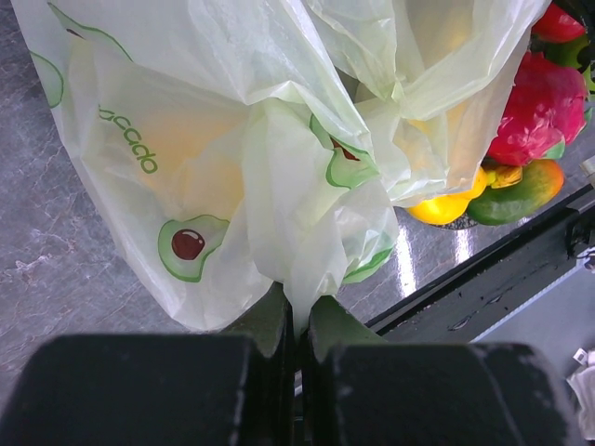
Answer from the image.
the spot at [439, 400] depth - 30 millimeters
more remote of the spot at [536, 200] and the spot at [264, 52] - The spot at [536, 200]
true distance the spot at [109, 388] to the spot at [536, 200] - 431 millimeters
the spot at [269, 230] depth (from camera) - 112 millimeters
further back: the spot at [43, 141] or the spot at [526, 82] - The spot at [526, 82]
